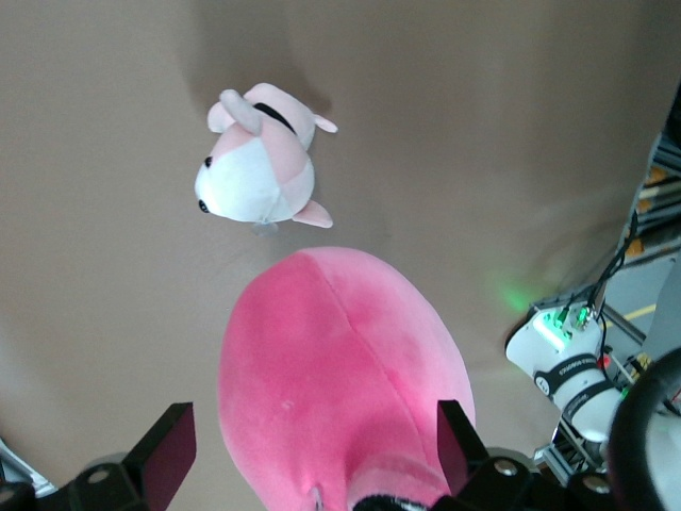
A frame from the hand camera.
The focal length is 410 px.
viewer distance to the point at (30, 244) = 49.1 cm
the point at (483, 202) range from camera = 66.0 cm
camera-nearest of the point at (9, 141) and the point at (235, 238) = The point at (9, 141)
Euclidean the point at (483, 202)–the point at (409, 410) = 53.5 cm
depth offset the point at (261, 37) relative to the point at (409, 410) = 25.8 cm
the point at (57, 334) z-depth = 57.0 cm
